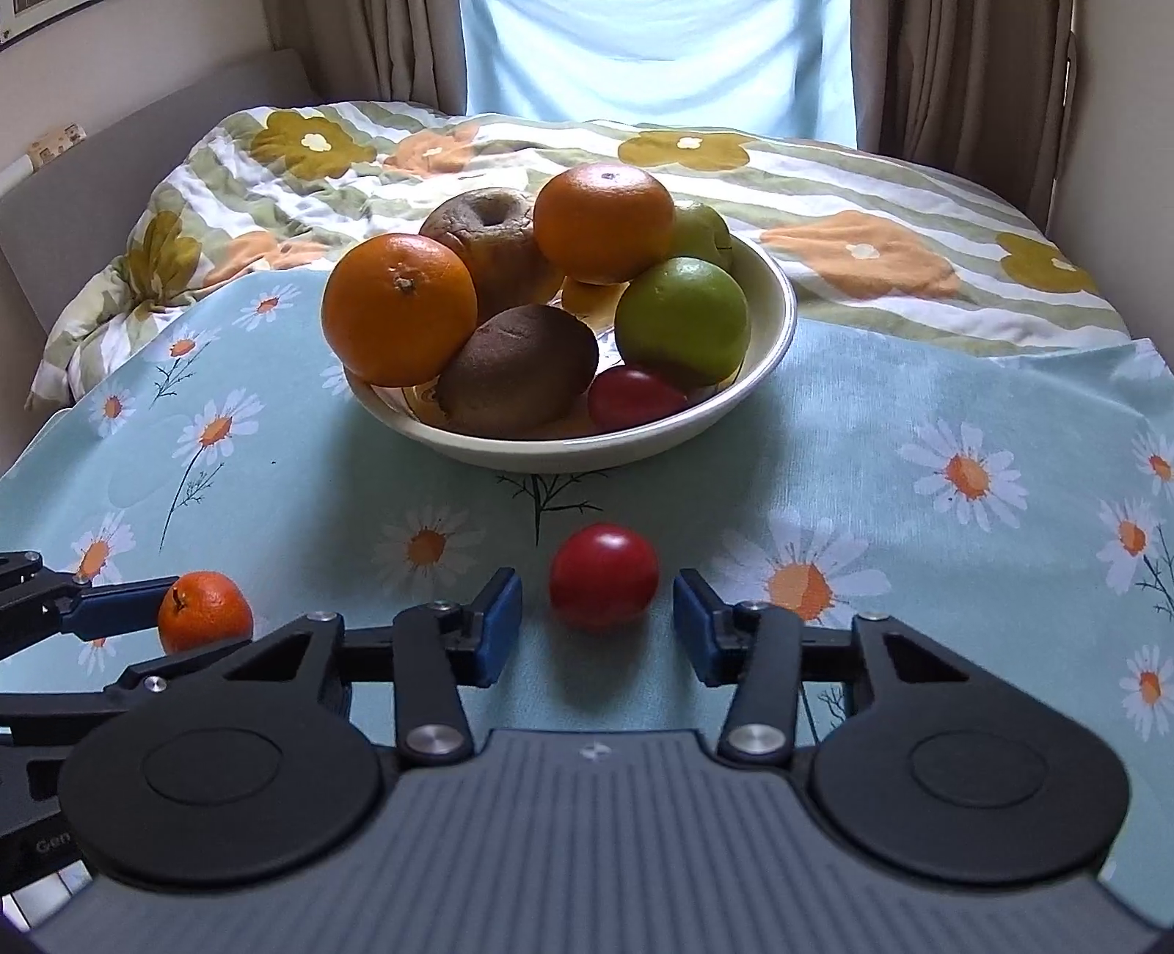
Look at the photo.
- Taking horizontal pixel position as a number rising toward the right, does the small red fruit at column 605, row 574 score lower than the mandarin at column 401, row 299?
- no
- If a hook dragged the blue cloth at column 988, row 501 horizontally until it lined up with the picture's centre, would it move right or left?
- left
- For someone facing the camera, would it be right to tell them the small red fruit at column 605, row 574 is on their left compared to the mandarin at column 401, row 299?
- yes
- Splitting the image down the middle, would the right piece hold less or more of the white bowl at column 768, row 289 than the left piece?
- more
- Would turning the camera right reduce the error in centring the white bowl at column 768, row 289?
- yes
